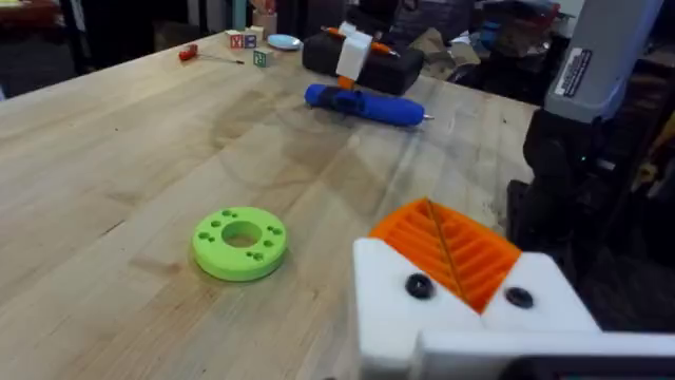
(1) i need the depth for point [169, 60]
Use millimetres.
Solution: The distance between the lens and point [169, 60] is 757mm.
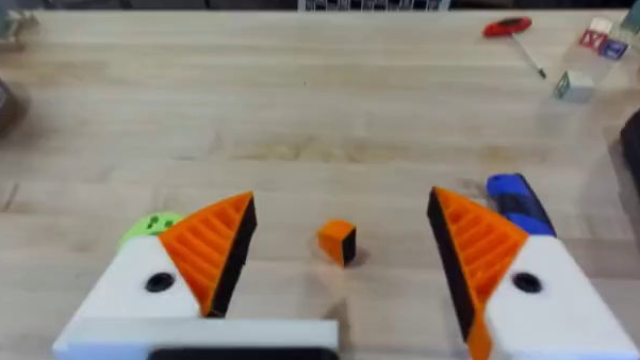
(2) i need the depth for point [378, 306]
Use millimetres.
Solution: The distance between the lens and point [378, 306] is 409mm.
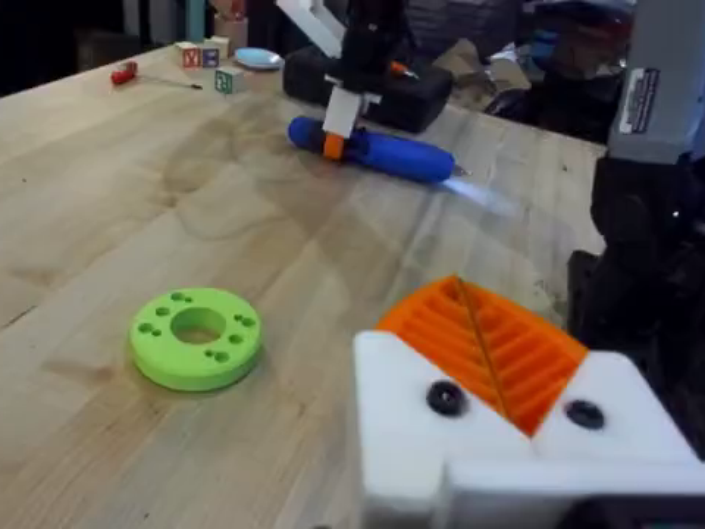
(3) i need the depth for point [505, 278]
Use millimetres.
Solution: The distance between the lens and point [505, 278] is 526mm.
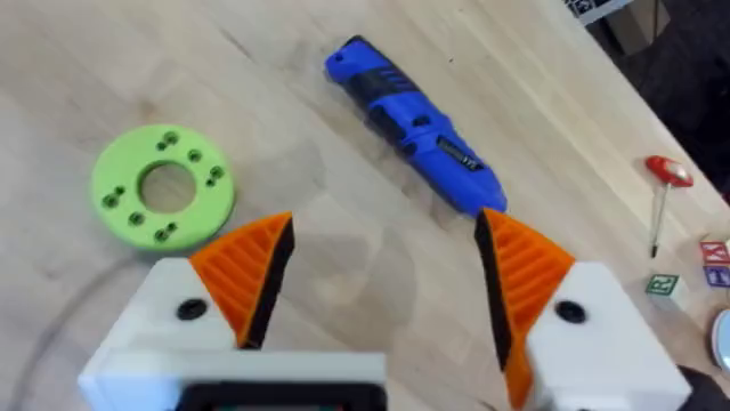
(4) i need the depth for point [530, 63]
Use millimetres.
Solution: The distance between the lens and point [530, 63] is 461mm.
